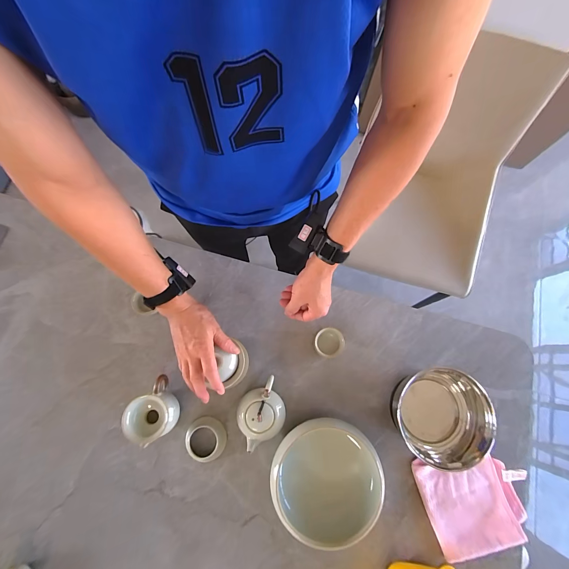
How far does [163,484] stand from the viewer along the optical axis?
52.8cm

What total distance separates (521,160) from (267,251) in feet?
4.032

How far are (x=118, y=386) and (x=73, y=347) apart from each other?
0.136m

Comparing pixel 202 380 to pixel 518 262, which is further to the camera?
pixel 518 262

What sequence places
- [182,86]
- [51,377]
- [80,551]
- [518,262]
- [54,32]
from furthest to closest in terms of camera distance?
1. [518,262]
2. [51,377]
3. [80,551]
4. [182,86]
5. [54,32]

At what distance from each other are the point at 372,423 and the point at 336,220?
1.325 feet

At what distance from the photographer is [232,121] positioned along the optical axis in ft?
0.870

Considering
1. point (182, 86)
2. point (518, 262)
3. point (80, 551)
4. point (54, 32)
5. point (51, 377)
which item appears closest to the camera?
point (54, 32)

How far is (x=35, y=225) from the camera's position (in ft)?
2.125

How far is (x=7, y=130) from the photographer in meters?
0.245

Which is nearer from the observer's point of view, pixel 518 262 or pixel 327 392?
pixel 327 392

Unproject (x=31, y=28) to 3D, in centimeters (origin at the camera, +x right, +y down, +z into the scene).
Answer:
(-16.0, -16.3, 18.0)

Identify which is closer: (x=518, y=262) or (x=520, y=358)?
(x=520, y=358)

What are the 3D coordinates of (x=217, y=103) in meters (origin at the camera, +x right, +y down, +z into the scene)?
(-0.059, -0.157, 0.247)

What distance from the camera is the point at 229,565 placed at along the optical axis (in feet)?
1.637

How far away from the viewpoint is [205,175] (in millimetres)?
340

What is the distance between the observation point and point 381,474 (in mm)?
491

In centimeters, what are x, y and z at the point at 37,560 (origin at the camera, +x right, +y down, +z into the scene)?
(-42.4, 47.3, 48.7)

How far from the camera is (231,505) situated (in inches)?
20.58

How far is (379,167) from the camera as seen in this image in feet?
1.207

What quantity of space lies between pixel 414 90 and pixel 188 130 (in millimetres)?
235

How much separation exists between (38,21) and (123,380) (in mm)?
555

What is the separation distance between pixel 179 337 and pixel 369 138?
0.433 metres
